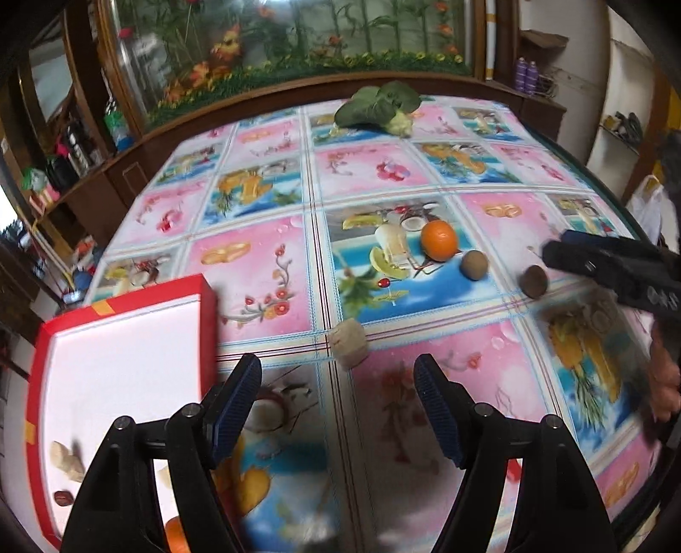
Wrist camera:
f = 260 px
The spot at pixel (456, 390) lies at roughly 3 in from the camera.
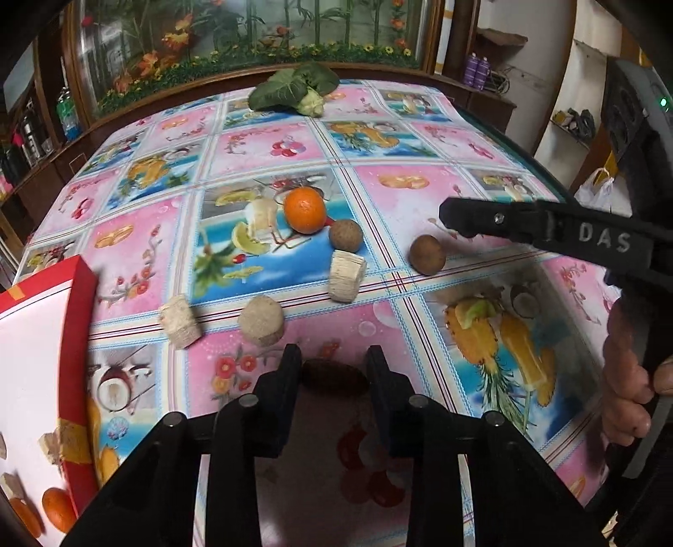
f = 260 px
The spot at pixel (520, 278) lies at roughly 7 in from the camera.
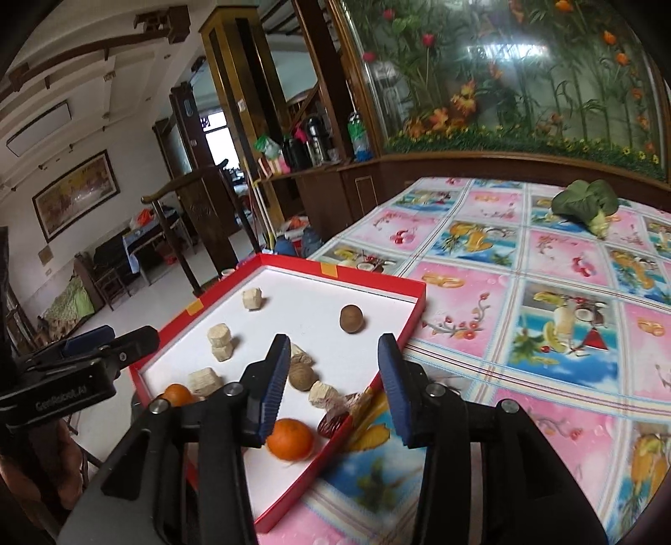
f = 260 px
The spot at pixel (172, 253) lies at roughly 137 in from the camera.
